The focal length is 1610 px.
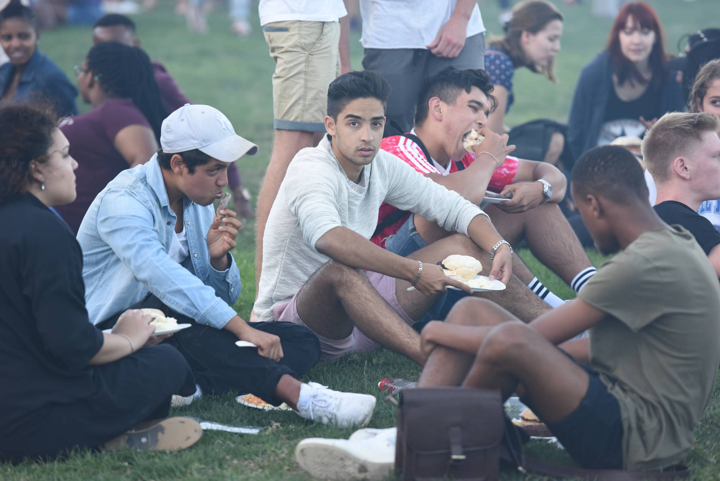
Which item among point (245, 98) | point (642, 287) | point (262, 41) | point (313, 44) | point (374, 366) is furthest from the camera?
point (262, 41)

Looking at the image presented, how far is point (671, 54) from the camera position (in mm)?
16578

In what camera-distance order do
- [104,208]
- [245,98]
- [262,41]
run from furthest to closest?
1. [262,41]
2. [245,98]
3. [104,208]

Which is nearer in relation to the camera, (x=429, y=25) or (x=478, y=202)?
(x=478, y=202)

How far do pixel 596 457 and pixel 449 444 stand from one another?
0.70 meters

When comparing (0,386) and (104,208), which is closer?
(0,386)

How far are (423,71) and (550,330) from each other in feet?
20.4

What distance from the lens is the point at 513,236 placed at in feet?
34.6

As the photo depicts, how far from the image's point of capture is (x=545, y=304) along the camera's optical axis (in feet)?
30.5

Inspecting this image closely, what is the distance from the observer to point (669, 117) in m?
8.80

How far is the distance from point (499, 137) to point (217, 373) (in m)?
3.40

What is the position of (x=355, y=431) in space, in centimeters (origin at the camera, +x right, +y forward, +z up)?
(-2, 717, -85)

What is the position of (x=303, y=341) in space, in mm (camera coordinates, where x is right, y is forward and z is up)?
(-293, 8305, -523)

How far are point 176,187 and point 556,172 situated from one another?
344cm

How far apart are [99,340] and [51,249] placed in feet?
1.70

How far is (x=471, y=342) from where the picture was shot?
20.0ft

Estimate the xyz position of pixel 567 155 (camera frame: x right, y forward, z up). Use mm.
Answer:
(2009, 15586, 825)

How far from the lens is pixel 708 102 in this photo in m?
11.2

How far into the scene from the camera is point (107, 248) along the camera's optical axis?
7805mm

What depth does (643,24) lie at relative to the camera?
15.8m

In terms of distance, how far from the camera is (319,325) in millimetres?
8664

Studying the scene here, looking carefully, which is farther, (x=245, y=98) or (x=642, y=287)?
(x=245, y=98)

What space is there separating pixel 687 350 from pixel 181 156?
304 cm
